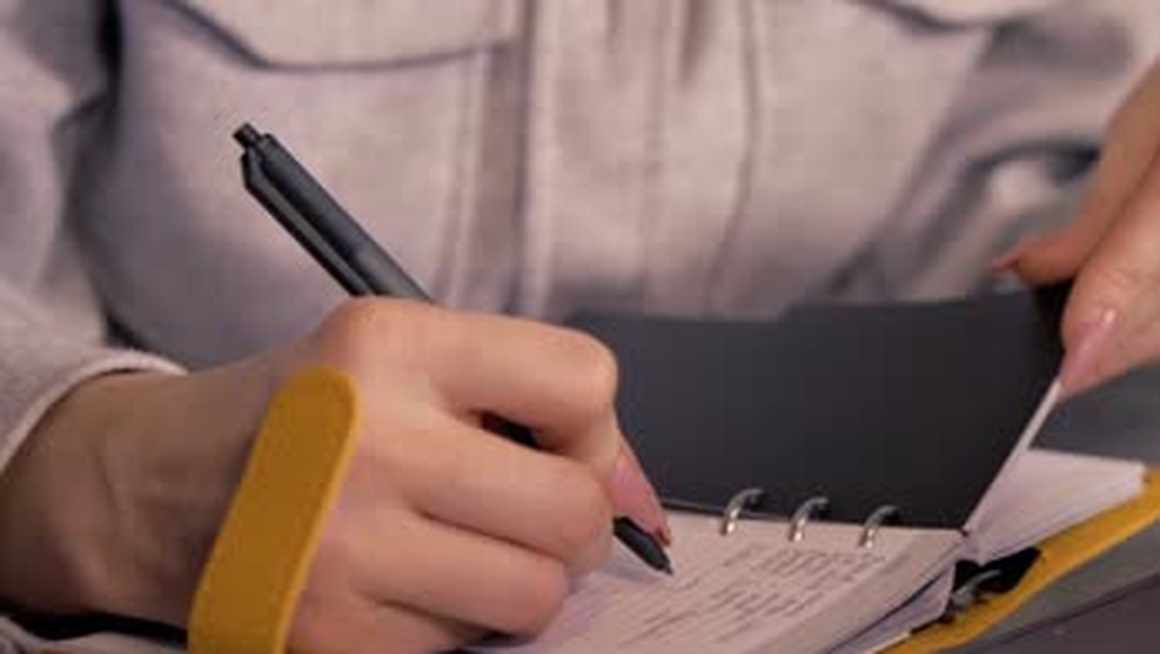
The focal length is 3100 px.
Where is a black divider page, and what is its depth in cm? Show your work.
Location: (839, 400)
Endpoints: (621, 410), (1047, 387)
Span in the image = sqrt((1047 - 621)**2 + (410 - 387)**2) = 427 px
Actual span ~ 10.3 cm
Distance from the camera = focal length * actual span / span in the image = 3100 * 10.3 / 427 = 74.8 cm
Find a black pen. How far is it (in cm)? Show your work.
Location: (363, 263)
Endpoints: (236, 132), (668, 571)
Span in the image = sqrt((668 - 236)**2 + (571 - 132)**2) = 616 px
Actual span ~ 13.3 cm
Distance from the camera = focal length * actual span / span in the image = 3100 * 13.3 / 616 = 66.9 cm
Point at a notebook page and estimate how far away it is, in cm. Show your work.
Location: (735, 598)
Endpoints: (471, 648), (950, 558)
Span in the image = sqrt((950 - 471)**2 + (648 - 558)**2) = 487 px
Actual span ~ 10.3 cm
Distance from the camera = focal length * actual span / span in the image = 3100 * 10.3 / 487 = 65.6 cm
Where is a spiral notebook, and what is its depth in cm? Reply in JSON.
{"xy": [752, 545], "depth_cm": 69.7}
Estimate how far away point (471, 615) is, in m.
0.63
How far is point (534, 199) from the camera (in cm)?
87.6
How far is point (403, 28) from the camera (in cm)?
83.7
